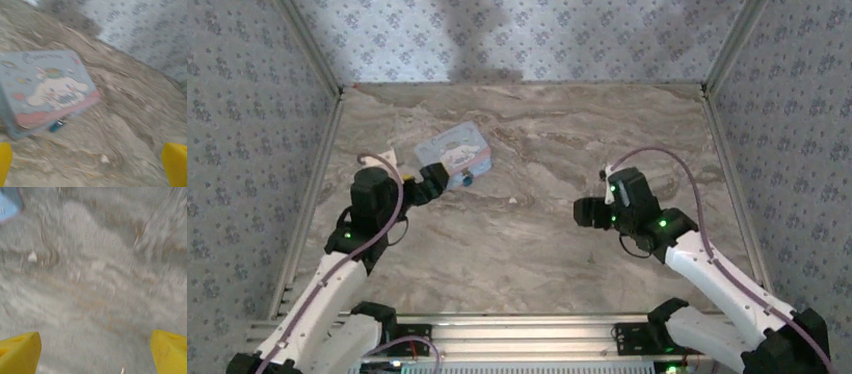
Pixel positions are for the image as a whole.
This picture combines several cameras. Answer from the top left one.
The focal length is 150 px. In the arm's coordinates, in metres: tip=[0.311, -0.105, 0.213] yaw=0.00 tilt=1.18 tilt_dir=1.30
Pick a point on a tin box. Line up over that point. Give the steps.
Tin box: pixel (41, 87)
Spot straight below the gripper: (14, 184)
Offset right in the image ≈ -0.010 m (as if seen from straight overhead; perspective puts the point's pixel right of the landing spot)
Offset up in the image ≈ 0.128 m
Image right, in the arm's axes = (cos(yaw), sin(yaw)) = (cos(0.00), sin(0.00)) = (1.000, 0.000)
Image up, in the arm's axes = (-sin(yaw), cos(yaw)) = (0.000, 1.000)
Move = offset right × image right + offset up × image up = -0.010 × (1.000, 0.000) + 0.128 × (0.000, 1.000) = (-0.010, 0.128) m
Goal = tip + move = (0.311, -0.105) + (-0.010, 0.128) = (0.301, 0.023) m
Length of the move = √((-0.010)² + 0.128²) = 0.128 m
Lined up already (within 0.02 m)? 0.128 ≥ 0.02, so no
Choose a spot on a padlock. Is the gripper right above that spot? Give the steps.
Padlock: pixel (57, 125)
Spot straight below the gripper: (14, 184)
Offset right in the image ≈ 0.044 m
Offset up in the image ≈ 0.095 m
Image right, in the arm's axes = (cos(yaw), sin(yaw)) = (cos(0.00), sin(0.00)) = (1.000, 0.000)
Image up, in the arm's axes = (-sin(yaw), cos(yaw)) = (0.000, 1.000)
Move = offset right × image right + offset up × image up = 0.044 × (1.000, 0.000) + 0.095 × (0.000, 1.000) = (0.044, 0.095) m
Goal = tip + move = (0.311, -0.105) + (0.044, 0.095) = (0.355, -0.010) m
Length of the move = √(0.044² + 0.095²) = 0.105 m
Lined up (within 0.02 m)? 0.105 ≥ 0.02, so no
